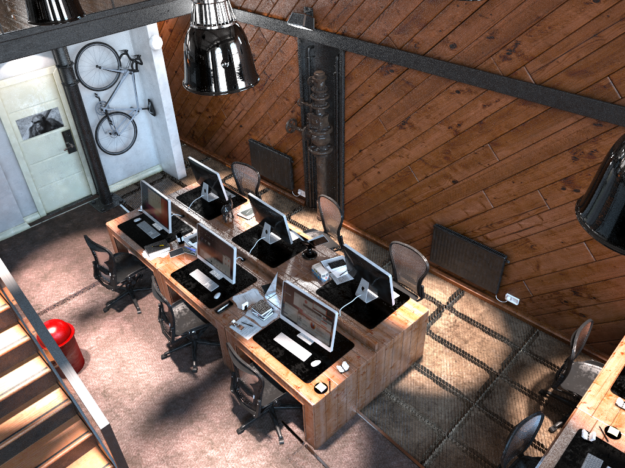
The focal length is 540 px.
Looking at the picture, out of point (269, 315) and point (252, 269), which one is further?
point (252, 269)

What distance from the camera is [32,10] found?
4204 millimetres

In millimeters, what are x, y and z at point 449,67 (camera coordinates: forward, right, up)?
(5825, 1475, 1790)

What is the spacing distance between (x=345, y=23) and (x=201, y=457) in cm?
517

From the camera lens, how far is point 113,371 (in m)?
6.24

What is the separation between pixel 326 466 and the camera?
521 cm

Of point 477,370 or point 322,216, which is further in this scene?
point 322,216

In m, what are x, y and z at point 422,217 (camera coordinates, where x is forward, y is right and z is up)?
(7.20, 1.46, 0.22)

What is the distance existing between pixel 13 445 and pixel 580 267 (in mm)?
5781

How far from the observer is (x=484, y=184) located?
6244 mm

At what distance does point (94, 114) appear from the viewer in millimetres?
8657

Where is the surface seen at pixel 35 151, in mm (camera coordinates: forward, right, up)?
(8363, -4286, 1278)

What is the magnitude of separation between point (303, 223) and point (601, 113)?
4.59 meters

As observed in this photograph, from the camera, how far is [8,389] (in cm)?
471

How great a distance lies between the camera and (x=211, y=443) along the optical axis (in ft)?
18.0

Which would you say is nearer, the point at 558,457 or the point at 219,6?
the point at 219,6

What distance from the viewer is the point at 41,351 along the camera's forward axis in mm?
4880

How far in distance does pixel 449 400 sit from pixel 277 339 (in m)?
1.97

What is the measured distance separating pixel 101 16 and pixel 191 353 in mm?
4318

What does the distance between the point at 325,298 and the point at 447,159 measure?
222 cm

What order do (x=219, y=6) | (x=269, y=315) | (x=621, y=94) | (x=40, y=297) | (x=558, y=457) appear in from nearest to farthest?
(x=219, y=6), (x=558, y=457), (x=621, y=94), (x=269, y=315), (x=40, y=297)

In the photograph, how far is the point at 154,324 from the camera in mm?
6824

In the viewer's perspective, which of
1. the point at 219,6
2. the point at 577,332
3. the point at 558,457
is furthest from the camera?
the point at 577,332
